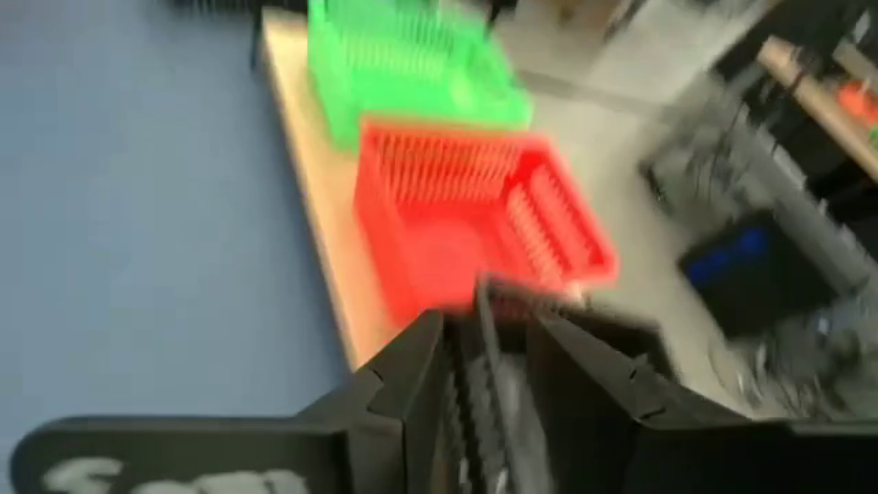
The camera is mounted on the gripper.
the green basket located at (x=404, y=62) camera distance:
36.5 centimetres
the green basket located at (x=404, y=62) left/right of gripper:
left
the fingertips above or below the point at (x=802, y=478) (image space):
above
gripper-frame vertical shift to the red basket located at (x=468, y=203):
down by 2.8 centimetres
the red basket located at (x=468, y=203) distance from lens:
32.0 centimetres
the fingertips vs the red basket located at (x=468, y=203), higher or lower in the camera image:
lower
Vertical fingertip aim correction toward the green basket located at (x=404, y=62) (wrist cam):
up
